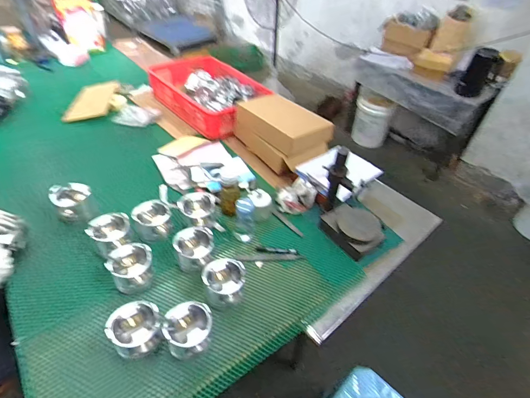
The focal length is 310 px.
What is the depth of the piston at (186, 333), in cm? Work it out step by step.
Edge pixels: (186, 301), (186, 358)
Actual size ≈ 14.1 cm
Size in the image = 358 - 301 = 57 px
Distance from the camera = focal length * actual size / size in the image = 310 * 14.1 / 57 = 76.7 cm
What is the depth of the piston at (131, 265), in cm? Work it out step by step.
Edge pixels: (130, 243), (130, 294)
Actual size ≈ 14.7 cm
Size in the image = 294 - 243 = 51 px
Distance from the camera = focal length * actual size / size in the image = 310 * 14.7 / 51 = 89.4 cm
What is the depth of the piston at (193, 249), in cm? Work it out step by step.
Edge pixels: (193, 226), (193, 272)
Actual size ≈ 13.8 cm
Size in the image = 272 - 226 = 46 px
Distance from the camera = focal length * actual size / size in the image = 310 * 13.8 / 46 = 93.0 cm
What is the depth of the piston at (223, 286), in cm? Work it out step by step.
Edge pixels: (223, 258), (223, 307)
Actual size ≈ 14.1 cm
Size in the image = 307 - 258 = 49 px
Distance from the camera = focal length * actual size / size in the image = 310 * 14.1 / 49 = 89.2 cm
